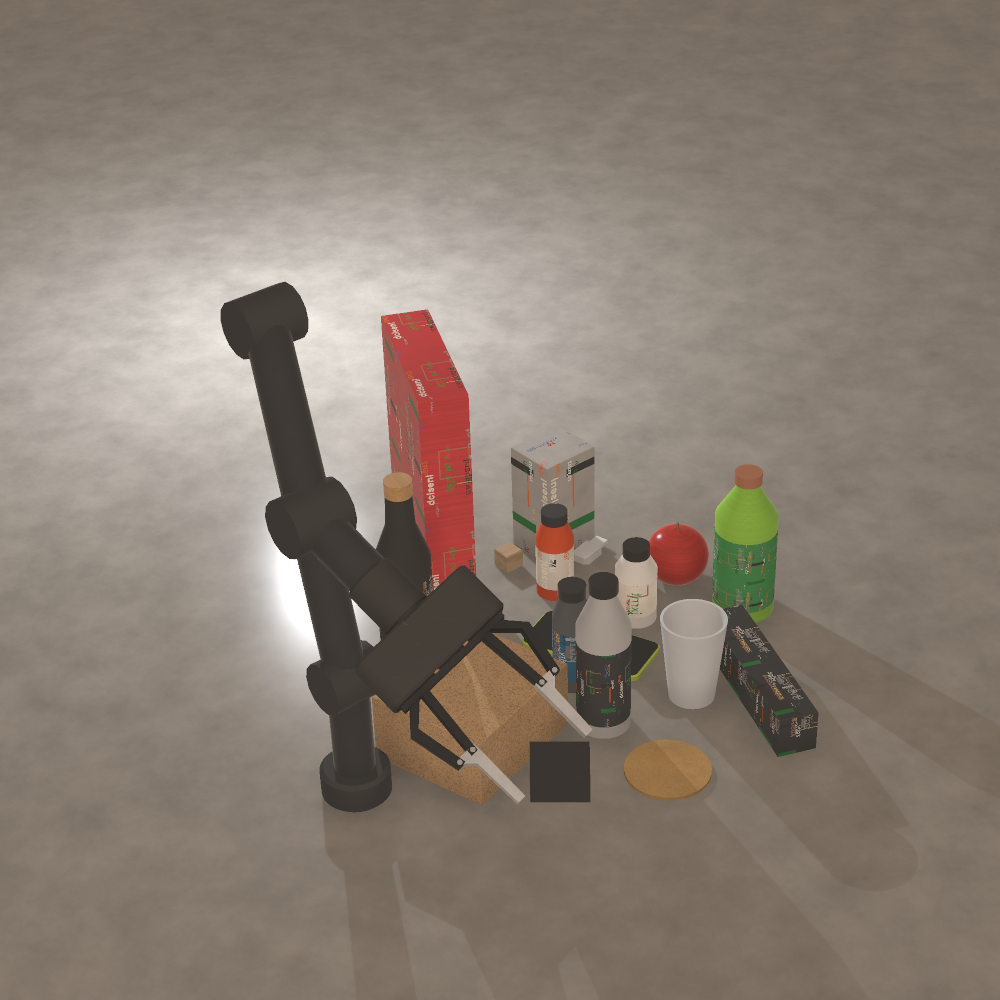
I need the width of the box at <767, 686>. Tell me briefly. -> Probably around 0.06 metres.
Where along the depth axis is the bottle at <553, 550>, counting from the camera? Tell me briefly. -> Approximately 2.24 metres.
